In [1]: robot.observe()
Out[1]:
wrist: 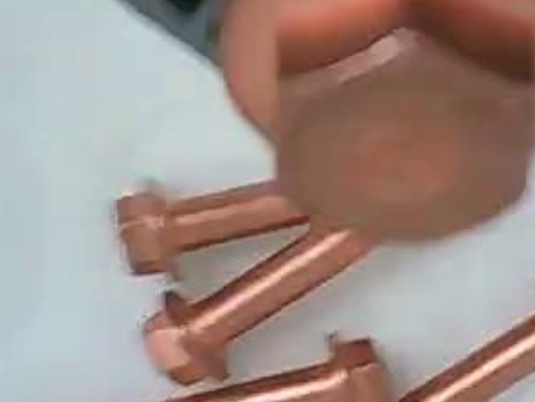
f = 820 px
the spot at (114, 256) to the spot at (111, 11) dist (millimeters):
109
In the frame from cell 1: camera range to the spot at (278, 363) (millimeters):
326
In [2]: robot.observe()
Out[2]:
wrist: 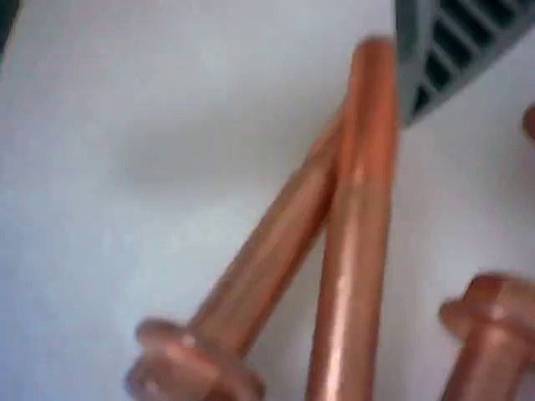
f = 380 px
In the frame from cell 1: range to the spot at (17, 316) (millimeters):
323
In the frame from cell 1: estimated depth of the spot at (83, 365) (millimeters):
320
